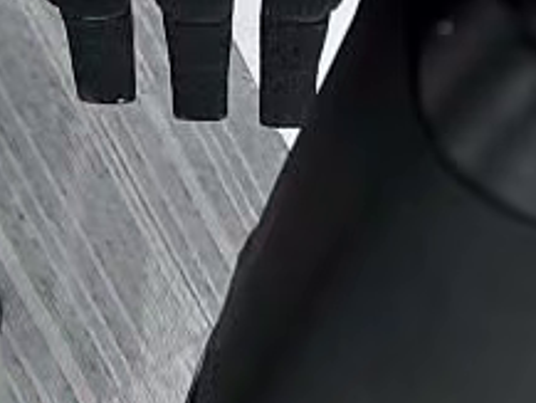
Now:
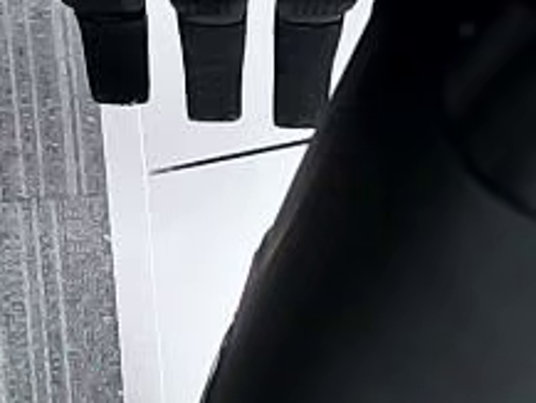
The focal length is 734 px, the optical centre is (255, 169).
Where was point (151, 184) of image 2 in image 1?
hidden
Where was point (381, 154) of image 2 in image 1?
on the gripper
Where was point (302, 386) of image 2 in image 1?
on the gripper
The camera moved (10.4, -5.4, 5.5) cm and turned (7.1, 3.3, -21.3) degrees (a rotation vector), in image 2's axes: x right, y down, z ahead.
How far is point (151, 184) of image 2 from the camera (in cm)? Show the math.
Same point in image 1: hidden, so can't triangulate
Estimated depth ≈ 55.0 cm
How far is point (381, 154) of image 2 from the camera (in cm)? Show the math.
Same point in image 1: it moves with the camera, so can't triangulate
Estimated depth ≈ 4.5 cm
